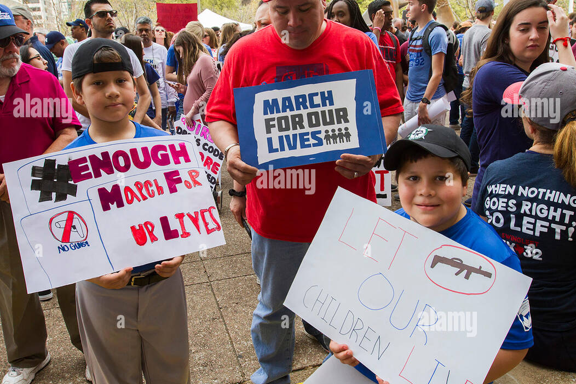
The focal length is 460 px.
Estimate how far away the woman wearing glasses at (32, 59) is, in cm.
494.9
